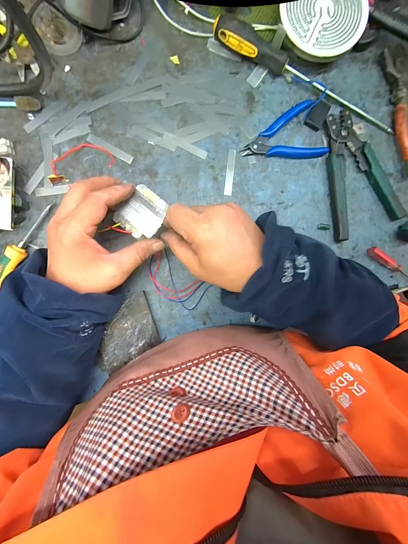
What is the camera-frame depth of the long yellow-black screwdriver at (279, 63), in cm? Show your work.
Opposite edges: (213, 30), (392, 130)
Actual size across the line of sight ≈ 29.2 cm
Size in pixels = √((392 - 213)² + (130 - 30)²) = 205 px
Focal length ≈ 230 px
Depth = focal length · actual size / size in pixels = 230 · 29.2 / 205 = 32.8 cm
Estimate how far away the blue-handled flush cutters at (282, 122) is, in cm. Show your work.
Opposite edges: (240, 151), (329, 151)
Actual size across the line of sight ≈ 12.9 cm
Size in pixels = 329 - 240 = 89 px
Depth = focal length · actual size / size in pixels = 230 · 12.9 / 89 = 33.3 cm
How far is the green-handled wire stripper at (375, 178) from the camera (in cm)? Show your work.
Opposite edges: (348, 111), (390, 220)
Actual size across the line of sight ≈ 17.6 cm
Size in pixels = √((390 - 348)² + (220 - 111)²) = 117 px
Depth = focal length · actual size / size in pixels = 230 · 17.6 / 117 = 34.6 cm
